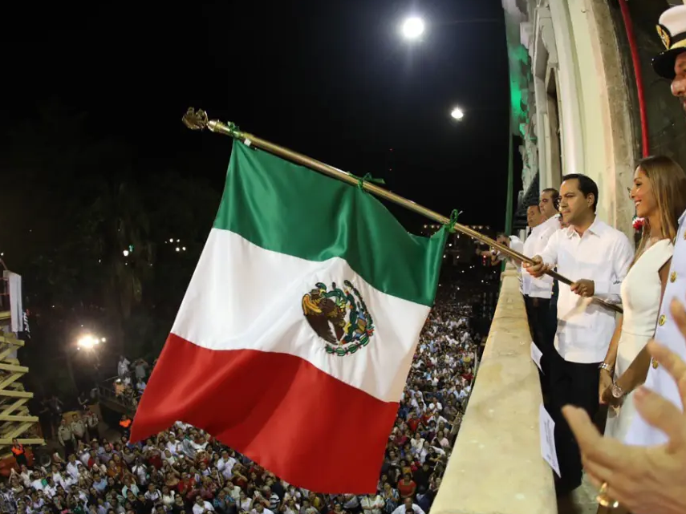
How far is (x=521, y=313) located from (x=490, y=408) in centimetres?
367

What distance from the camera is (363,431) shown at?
2.88 metres

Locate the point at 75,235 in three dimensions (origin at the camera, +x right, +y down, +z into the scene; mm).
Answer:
(-12538, -1012, 26554)

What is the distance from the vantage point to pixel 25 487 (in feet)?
43.0

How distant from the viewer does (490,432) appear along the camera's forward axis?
7.28 ft

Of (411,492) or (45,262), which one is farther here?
(45,262)

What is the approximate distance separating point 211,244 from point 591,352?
2376 millimetres

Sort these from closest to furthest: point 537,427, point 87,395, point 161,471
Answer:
1. point 537,427
2. point 161,471
3. point 87,395

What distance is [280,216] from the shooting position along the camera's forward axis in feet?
10.4

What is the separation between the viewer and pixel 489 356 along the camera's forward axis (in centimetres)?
370

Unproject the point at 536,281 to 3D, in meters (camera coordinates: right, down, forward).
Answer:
(2.34, 0.29, 6.47)

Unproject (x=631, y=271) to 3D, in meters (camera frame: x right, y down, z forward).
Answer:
(1.41, 0.07, 2.58)

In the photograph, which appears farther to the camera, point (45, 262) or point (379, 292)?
point (45, 262)

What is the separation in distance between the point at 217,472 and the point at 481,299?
18952mm

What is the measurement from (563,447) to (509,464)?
152 centimetres

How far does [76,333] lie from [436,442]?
1988cm

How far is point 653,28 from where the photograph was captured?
246 inches

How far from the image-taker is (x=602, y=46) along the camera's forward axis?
6.12 m

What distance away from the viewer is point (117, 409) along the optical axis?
21079mm

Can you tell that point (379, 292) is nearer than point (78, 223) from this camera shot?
Yes

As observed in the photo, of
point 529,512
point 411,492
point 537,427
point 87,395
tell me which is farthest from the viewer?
point 87,395

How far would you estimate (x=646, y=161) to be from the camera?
258 cm

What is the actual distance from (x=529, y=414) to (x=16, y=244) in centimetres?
2716
